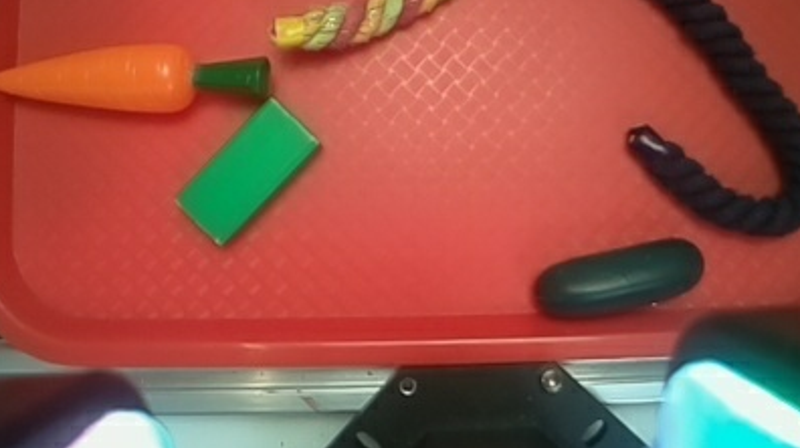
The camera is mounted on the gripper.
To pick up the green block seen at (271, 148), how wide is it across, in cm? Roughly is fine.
Around 3 centimeters
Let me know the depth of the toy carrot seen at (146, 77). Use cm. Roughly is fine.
Around 27 centimeters
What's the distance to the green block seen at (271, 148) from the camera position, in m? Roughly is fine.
Around 0.28 meters
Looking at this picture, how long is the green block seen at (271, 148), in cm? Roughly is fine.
Around 6 centimeters
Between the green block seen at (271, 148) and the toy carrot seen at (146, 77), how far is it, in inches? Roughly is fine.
Around 2 inches
